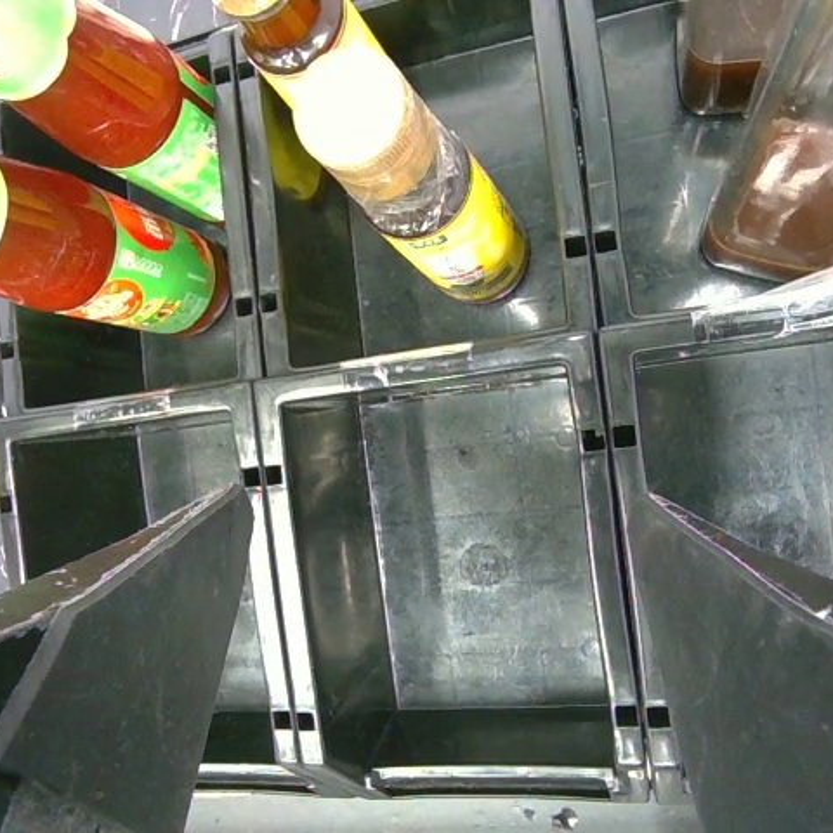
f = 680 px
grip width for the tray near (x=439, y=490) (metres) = 0.118
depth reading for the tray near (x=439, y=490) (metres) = 0.307
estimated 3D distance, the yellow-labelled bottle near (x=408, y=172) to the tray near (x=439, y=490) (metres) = 0.163
